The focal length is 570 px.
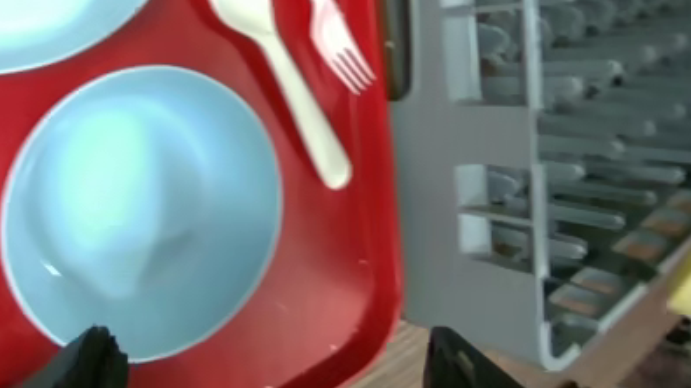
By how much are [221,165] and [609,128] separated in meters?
0.308

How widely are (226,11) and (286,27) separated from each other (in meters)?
0.043

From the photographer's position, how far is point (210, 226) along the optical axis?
273mm

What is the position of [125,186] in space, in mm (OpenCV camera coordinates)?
(-102, -3, 252)

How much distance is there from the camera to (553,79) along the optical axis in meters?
0.385

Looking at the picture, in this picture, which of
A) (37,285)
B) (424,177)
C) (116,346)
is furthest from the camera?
(424,177)

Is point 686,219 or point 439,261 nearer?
point 439,261

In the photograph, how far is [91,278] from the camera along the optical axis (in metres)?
0.246

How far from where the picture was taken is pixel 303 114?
308mm

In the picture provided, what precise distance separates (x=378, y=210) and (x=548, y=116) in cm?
20.1

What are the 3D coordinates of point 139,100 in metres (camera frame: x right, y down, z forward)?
(-0.089, -0.040, 0.234)

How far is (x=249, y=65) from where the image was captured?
29.0cm

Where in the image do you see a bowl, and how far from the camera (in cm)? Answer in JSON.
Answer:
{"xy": [139, 210], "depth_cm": 25.9}

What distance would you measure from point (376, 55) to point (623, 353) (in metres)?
0.541

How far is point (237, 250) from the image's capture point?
0.874 feet

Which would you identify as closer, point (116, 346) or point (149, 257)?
point (116, 346)

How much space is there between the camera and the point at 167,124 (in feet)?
0.825

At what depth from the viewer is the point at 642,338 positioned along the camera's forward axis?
73.4 cm
